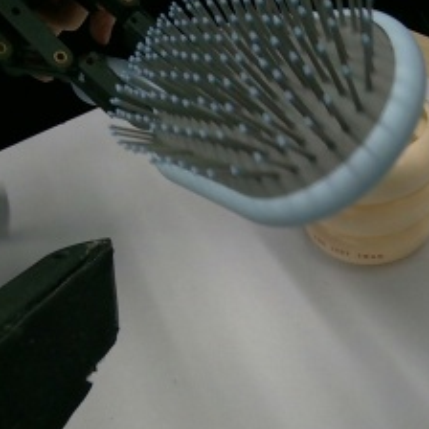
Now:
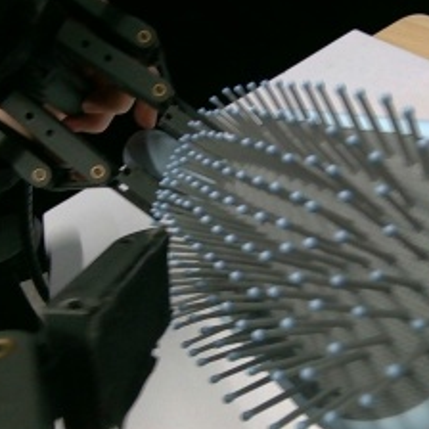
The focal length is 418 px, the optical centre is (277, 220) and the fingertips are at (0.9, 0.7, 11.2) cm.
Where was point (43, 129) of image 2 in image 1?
[9, 5]
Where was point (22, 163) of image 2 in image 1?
out of view
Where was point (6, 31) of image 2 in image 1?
out of view
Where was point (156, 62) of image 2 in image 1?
out of view
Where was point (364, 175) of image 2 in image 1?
[324, 38]
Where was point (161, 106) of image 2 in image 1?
[126, 12]
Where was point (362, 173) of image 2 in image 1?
[323, 37]
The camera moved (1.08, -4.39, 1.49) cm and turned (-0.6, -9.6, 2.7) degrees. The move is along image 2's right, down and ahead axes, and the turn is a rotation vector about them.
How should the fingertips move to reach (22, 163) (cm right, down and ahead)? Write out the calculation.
In image 1: out of view, so can't triangulate
Estimated depth ≈ 16.7 cm
Right of the camera = (x - centre x) · depth / focal length = (22 - 277) · 16.7 / 418 = -10.2 cm
Down from the camera = (y - centre y) · depth / focal length = (163 - 220) · 16.7 / 418 = -2.3 cm
Offset = (right, down, depth) - fingertips = (-10.2, -2.3, 16.7) - (0.9, 0.7, 11.2) = (-11.1, -3.0, 5.5) cm
Would closing now pinch that exact spot? no
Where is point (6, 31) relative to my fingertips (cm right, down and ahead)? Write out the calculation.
In image 1: out of view, so can't triangulate
Estimated depth ≈ 15.9 cm
Right of the camera = (x - centre x) · depth / focal length = (6 - 277) · 15.9 / 418 = -10.3 cm
Down from the camera = (y - centre y) · depth / focal length = (31 - 220) · 15.9 / 418 = -7.2 cm
Offset = (right, down, depth) - fingertips = (-10.3, -7.2, 15.9) - (0.9, 0.7, 11.2) = (-11.2, -7.9, 4.7) cm
Would closing now pinch that exact spot? no
